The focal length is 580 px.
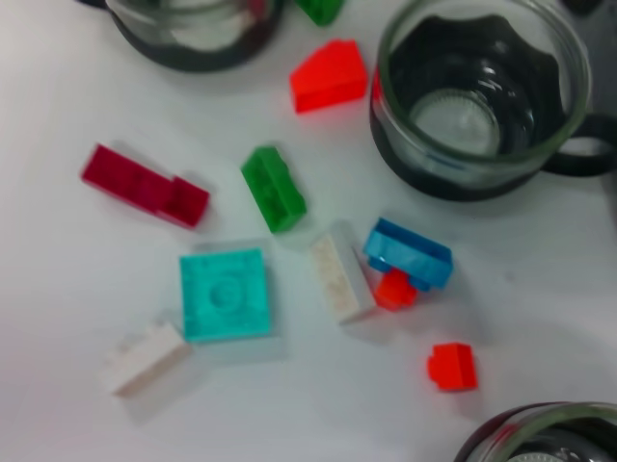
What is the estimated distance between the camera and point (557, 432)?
0.210 metres

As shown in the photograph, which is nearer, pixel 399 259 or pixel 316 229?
pixel 399 259

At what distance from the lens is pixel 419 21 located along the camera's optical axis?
0.225 metres

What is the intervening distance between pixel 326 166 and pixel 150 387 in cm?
11.5

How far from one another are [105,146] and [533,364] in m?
0.198

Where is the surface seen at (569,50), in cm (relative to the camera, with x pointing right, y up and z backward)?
(9.4, 6.7, -21.7)

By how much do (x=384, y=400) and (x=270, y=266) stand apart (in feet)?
0.228

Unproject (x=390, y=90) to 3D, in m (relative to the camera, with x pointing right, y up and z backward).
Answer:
(0.027, 0.050, -0.207)

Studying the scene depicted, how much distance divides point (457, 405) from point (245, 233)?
4.26 inches

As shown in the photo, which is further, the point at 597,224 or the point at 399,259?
the point at 597,224

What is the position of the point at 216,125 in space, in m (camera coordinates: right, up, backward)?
(-0.043, 0.047, -0.257)

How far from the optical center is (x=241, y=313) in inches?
8.91

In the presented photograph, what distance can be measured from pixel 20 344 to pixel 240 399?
88 millimetres

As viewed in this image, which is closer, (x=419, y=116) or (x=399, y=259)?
(x=399, y=259)

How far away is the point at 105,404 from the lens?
0.223 metres

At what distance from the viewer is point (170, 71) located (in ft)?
0.867

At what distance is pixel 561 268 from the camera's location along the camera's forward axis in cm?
24.1

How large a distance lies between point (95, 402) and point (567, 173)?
20.8 cm

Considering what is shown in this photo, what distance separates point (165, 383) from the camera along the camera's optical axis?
0.226m

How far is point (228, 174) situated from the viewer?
0.251 meters

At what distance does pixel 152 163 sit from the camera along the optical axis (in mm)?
252
